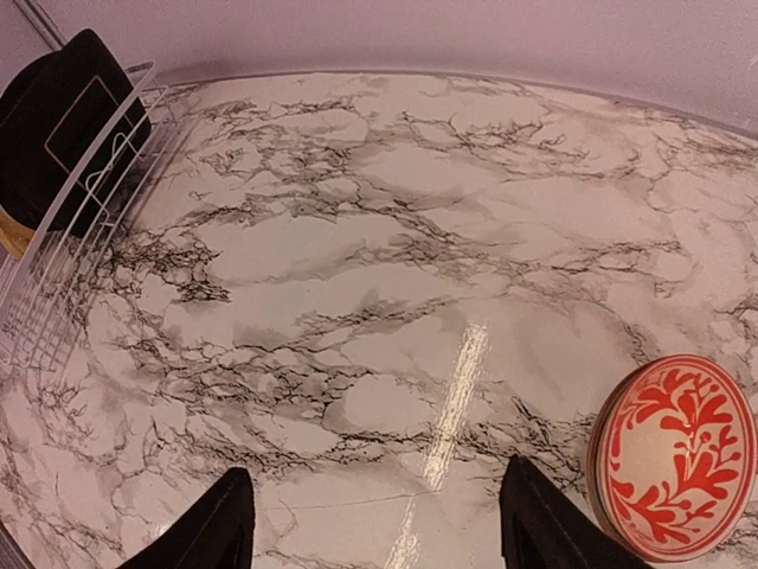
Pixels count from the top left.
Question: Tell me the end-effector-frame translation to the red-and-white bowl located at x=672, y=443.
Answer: Right 19.2 centimetres, down 9.1 centimetres, forward 6.8 centimetres

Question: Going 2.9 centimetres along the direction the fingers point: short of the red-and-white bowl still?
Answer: Yes

